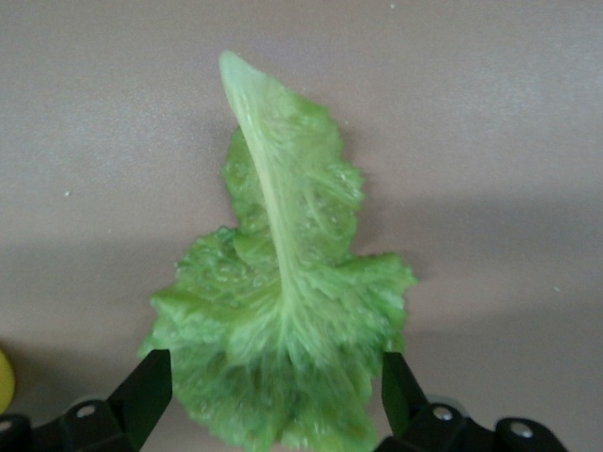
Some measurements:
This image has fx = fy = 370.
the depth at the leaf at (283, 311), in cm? 14.8 cm
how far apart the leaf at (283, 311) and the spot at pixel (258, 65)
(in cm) 10.4 cm
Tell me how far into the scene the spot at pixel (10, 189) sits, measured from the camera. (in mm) 168 mm
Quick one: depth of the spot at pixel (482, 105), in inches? 6.1 in
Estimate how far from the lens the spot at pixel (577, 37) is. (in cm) 14.9 cm
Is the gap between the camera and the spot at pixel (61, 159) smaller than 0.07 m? no
